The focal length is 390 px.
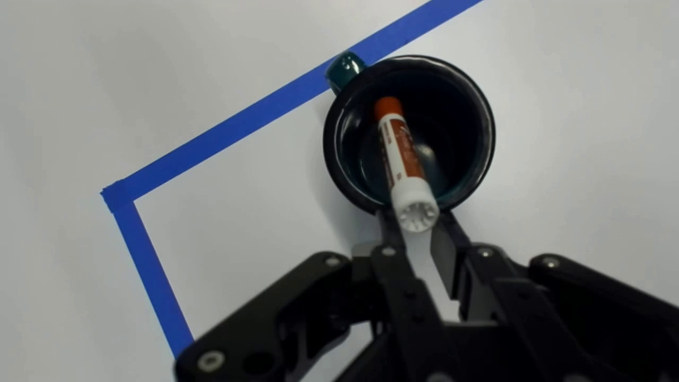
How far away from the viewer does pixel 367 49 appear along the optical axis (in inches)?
13.27

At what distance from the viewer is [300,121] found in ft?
1.124

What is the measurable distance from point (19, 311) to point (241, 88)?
0.302m

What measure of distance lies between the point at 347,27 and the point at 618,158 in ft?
0.794

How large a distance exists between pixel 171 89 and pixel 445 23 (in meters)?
0.255

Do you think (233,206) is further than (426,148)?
Yes

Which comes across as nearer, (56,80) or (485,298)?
(485,298)

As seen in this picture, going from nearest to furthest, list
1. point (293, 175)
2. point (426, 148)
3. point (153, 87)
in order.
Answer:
point (426, 148)
point (293, 175)
point (153, 87)

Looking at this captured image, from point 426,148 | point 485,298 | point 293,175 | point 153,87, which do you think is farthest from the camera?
point 153,87

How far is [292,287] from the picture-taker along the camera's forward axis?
10.7 cm

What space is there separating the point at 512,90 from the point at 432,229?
20.2 cm

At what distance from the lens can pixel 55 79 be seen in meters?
0.388

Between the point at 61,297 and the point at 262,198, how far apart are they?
0.217 meters

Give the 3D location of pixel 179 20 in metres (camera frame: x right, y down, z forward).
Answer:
(-0.155, -0.164, 0.370)

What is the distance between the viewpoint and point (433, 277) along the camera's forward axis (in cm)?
31.5

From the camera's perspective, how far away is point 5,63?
0.401 meters

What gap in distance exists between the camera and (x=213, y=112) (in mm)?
357

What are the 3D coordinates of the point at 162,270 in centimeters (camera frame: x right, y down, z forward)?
(-16.3, 7.0, 35.2)

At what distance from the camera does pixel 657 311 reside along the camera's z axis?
3.88 inches

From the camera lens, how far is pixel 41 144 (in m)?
0.385

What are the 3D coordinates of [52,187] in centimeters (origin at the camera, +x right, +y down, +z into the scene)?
(-28.1, -0.6, 37.8)

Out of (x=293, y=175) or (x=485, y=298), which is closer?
(x=485, y=298)

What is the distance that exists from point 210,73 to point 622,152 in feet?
1.150
